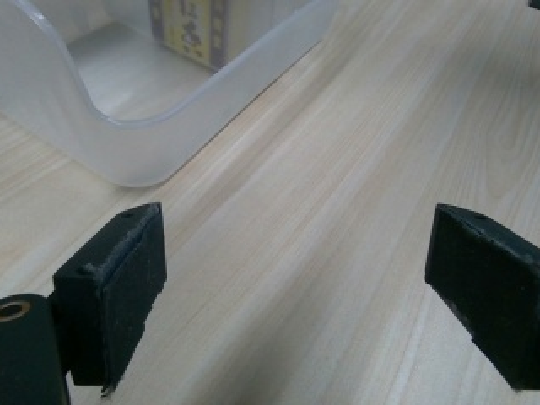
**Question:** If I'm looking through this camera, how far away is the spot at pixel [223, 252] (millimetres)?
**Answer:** roughly 167 millimetres

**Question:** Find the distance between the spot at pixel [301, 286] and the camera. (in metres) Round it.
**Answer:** roughly 0.16 metres

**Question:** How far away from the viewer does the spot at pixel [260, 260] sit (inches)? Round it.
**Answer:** roughly 7 inches

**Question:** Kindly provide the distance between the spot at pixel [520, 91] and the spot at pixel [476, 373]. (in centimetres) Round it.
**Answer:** roughly 24 centimetres

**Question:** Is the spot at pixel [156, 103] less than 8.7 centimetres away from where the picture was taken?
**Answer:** no

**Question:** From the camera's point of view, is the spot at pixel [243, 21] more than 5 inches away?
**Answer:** yes

